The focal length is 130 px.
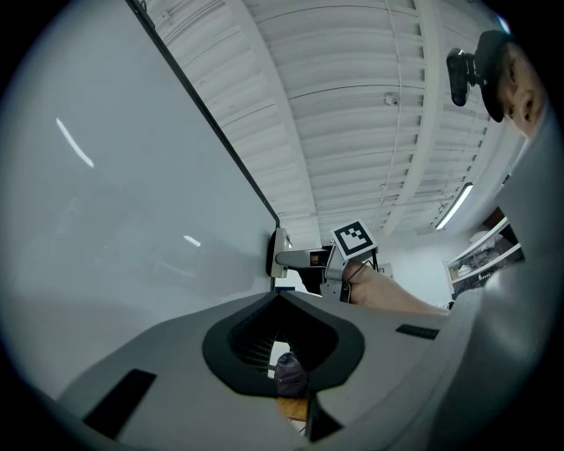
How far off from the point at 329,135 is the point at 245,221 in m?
1.47

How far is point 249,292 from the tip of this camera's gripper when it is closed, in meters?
0.15

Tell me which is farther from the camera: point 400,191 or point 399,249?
point 399,249

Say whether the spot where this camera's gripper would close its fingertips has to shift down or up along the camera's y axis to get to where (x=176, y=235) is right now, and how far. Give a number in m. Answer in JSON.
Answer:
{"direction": "up", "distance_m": 0.037}

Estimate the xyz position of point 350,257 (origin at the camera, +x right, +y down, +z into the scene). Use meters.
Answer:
(0.125, 0.064, 0.213)

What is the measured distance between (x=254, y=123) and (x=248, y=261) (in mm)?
1453

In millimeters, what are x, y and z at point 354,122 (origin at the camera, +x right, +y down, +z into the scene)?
(776, -1011, 1075)

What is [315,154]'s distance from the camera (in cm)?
144.7

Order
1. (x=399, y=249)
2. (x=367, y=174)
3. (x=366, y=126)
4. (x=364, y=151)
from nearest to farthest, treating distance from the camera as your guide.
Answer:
1. (x=366, y=126)
2. (x=364, y=151)
3. (x=367, y=174)
4. (x=399, y=249)

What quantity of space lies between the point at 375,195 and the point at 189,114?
2.45 m

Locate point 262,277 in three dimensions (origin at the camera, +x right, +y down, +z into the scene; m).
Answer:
(-0.037, 0.125, 0.277)

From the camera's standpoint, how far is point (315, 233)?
269.0cm

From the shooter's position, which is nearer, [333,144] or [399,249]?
[333,144]

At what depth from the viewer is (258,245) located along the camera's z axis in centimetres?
29.2

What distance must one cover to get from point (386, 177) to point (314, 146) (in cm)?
118.7

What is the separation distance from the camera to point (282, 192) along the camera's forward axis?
78.60 inches

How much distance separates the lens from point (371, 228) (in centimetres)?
267.8

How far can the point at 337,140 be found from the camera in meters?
1.27

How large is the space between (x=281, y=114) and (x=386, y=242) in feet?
10.70

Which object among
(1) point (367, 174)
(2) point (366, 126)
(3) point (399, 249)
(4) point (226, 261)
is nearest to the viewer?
(4) point (226, 261)

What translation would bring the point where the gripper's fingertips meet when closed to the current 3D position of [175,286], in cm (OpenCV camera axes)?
(-11.9, 1.8, 0.4)

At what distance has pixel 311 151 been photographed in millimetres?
1416

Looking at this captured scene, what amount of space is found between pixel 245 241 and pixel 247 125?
1.44 metres

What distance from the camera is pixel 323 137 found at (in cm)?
126.7

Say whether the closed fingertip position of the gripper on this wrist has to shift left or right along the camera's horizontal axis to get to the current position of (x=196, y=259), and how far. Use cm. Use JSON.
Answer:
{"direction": "left", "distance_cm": 11.1}

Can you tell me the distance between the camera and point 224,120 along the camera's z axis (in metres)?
1.15

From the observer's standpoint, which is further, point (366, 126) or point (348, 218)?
point (348, 218)
